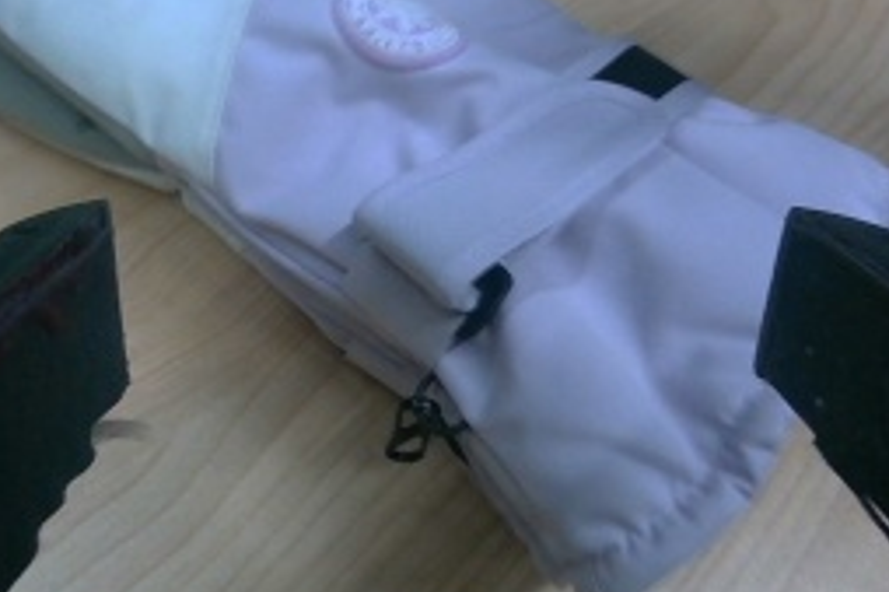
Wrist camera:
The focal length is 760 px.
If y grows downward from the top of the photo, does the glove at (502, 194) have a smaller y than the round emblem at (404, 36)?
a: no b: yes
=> a: no
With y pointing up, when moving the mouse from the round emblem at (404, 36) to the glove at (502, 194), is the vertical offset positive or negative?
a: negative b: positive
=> a: negative
